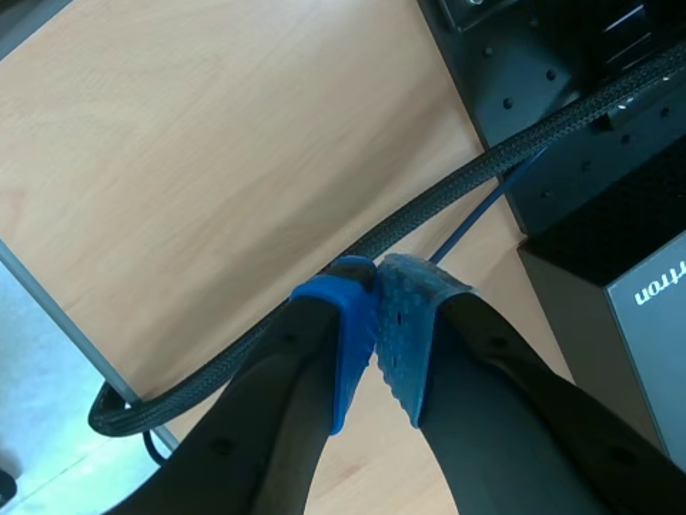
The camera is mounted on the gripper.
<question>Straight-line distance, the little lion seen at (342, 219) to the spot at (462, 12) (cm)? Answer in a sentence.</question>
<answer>This photo doesn't show any little lion.</answer>
<question>Point to a black box.</question>
<answer>(663, 321)</answer>
